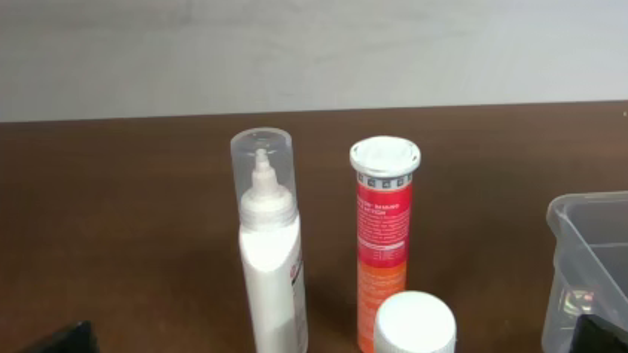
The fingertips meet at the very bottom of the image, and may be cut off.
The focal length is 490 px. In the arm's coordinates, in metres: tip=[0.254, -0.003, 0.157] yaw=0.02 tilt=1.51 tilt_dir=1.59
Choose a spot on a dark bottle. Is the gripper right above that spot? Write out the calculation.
Dark bottle: pixel (415, 325)
Going straight down, the gripper lands: below the picture
Offset right in the picture ≈ 0.027 m
Offset up in the picture ≈ 0.059 m
Picture right, in the arm's axes = (cos(yaw), sin(yaw)) = (cos(0.02), sin(0.02)) = (1.000, 0.020)
Picture up, in the arm's axes = (-sin(yaw), cos(yaw)) = (-0.020, 1.000)
Move = offset right * picture right + offset up * picture up = 0.027 * (1.000, 0.020) + 0.059 * (-0.020, 1.000) = (0.026, 0.060) m
New position = tip + move = (0.254, -0.003) + (0.026, 0.060) = (0.280, 0.057) m
Length of the move = sqrt(0.026^2 + 0.060^2) = 0.065 m
Lined up (within 0.02 m)? 0.065 >= 0.02, so no
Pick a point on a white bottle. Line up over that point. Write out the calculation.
White bottle: pixel (270, 231)
Going straight down, the gripper lands: below the picture
Offset right in the picture ≈ -0.036 m
Offset up in the picture ≈ 0.130 m
Picture right, in the arm's axes = (cos(yaw), sin(yaw)) = (cos(0.02), sin(0.02)) = (1.000, 0.020)
Picture up, in the arm's axes = (-sin(yaw), cos(yaw)) = (-0.020, 1.000)
Move = offset right * picture right + offset up * picture up = -0.036 * (1.000, 0.020) + 0.130 * (-0.020, 1.000) = (-0.039, 0.129) m
New position = tip + move = (0.254, -0.003) + (-0.039, 0.129) = (0.215, 0.126) m
Length of the move = sqrt((-0.039)^2 + 0.129^2) = 0.135 m
Lined up before the move (within 0.02 m)? 0.135 >= 0.02, so no
